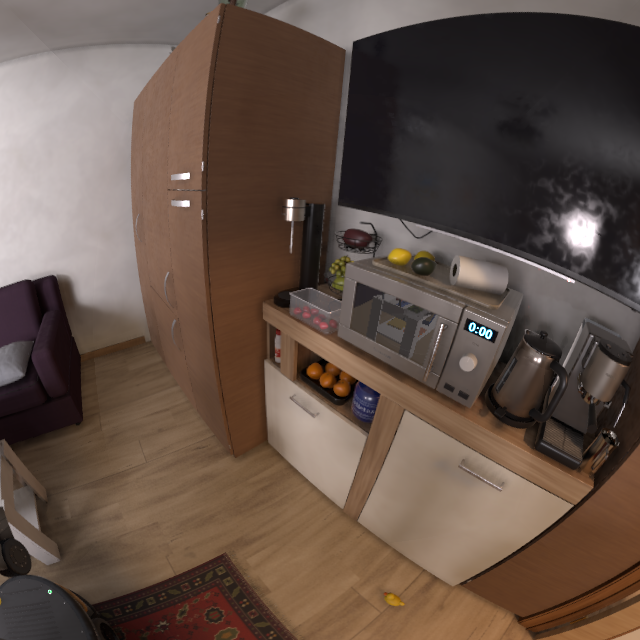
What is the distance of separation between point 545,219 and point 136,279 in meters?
2.600

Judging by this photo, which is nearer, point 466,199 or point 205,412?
point 466,199

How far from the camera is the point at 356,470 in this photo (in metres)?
1.042

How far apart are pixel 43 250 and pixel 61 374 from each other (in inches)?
40.80

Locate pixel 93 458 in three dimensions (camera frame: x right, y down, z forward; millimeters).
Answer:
(-1347, 824, 1205)

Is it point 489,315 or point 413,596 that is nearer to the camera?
point 489,315

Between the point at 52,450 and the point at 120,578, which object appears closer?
the point at 120,578

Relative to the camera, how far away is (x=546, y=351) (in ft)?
1.763

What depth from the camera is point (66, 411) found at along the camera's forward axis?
125.4 cm

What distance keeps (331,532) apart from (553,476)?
3.369 feet

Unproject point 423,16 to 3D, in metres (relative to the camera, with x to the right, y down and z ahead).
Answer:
(0.399, -1.169, 0.613)

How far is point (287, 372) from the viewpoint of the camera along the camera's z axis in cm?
117.8

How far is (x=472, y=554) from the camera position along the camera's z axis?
27.65 inches

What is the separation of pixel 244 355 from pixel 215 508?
0.800 meters

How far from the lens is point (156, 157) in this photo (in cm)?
110.0

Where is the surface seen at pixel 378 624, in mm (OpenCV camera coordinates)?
(239, 1242, 687)

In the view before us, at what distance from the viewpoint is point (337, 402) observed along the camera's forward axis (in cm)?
105.2

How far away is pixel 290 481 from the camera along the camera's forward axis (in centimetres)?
135.9

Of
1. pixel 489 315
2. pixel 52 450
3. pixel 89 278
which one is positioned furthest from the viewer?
pixel 89 278

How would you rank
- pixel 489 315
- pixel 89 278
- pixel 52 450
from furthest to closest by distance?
pixel 89 278
pixel 52 450
pixel 489 315

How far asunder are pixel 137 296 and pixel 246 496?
1.855m

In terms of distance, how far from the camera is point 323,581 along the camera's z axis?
34.64 inches

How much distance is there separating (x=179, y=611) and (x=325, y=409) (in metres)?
1.117
